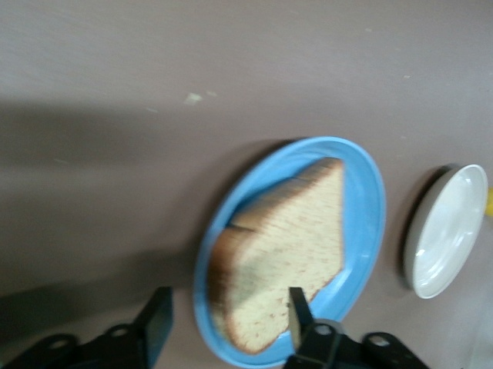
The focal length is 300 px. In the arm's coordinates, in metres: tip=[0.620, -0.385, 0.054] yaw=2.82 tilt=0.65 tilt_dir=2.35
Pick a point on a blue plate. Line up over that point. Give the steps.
Blue plate: at (334, 300)
Where the gripper would land: (203, 270)
Error right in the image ≈ 0.136 m
Error up in the image ≈ -0.096 m
Image right, in the arm's axes = (cos(yaw), sin(yaw)) = (cos(2.82), sin(2.82)) = (-0.949, 0.316)
Image up, in the arm's axes = (-sin(yaw), cos(yaw)) = (-0.316, -0.949)
Move = error right × image right + error up × image up = 0.136 × (-0.949, 0.316) + (-0.096) × (-0.316, -0.949) = (-0.099, 0.134) m
Target = tip + move = (0.620, -0.385) + (-0.099, 0.134) = (0.521, -0.251) m
Length of the move = √((-0.099)² + 0.134²) = 0.167 m
Lined up already (within 0.02 m)? 0.167 ≥ 0.02, so no
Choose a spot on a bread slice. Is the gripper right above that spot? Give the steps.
Bread slice: at (281, 244)
Where the gripper would land: (203, 270)
Error right in the image ≈ 0.051 m
Error up in the image ≈ 0.009 m
Image right, in the arm's axes = (cos(yaw), sin(yaw)) = (cos(2.82), sin(2.82)) = (-0.949, 0.316)
Image up, in the arm's axes = (-sin(yaw), cos(yaw)) = (-0.316, -0.949)
Move = error right × image right + error up × image up = 0.051 × (-0.949, 0.316) + 0.009 × (-0.316, -0.949) = (-0.051, 0.008) m
Target = tip + move = (0.620, -0.385) + (-0.051, 0.008) = (0.569, -0.377) m
Length of the move = √((-0.051)² + 0.008²) = 0.052 m
Lined up (within 0.02 m)? 0.052 ≥ 0.02, so no
